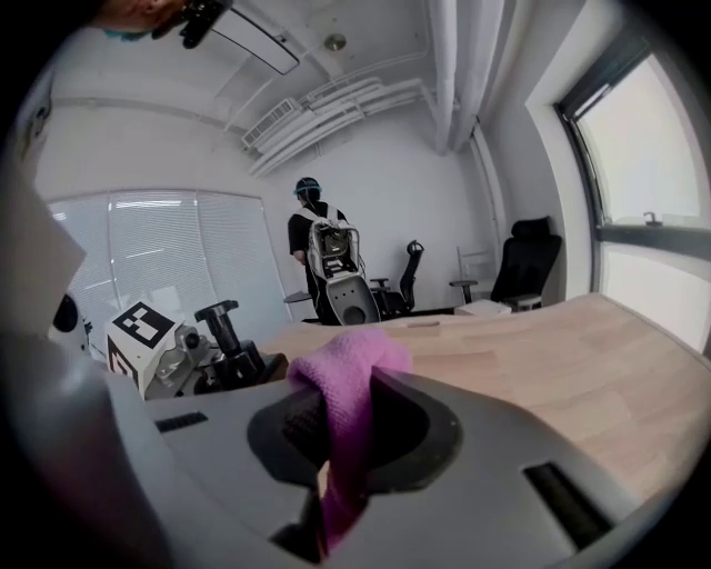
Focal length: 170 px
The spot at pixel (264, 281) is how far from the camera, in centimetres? Close to 234.1 centimetres.
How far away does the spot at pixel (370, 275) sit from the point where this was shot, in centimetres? 227.2 centimetres from the camera.
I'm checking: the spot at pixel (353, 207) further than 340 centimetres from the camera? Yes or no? no
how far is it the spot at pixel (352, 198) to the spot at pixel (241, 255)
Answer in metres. It's about 1.725 metres.
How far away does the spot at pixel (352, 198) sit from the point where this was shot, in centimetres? 210.9 centimetres from the camera.
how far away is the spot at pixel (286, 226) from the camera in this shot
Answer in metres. The depth is 2.556 metres.
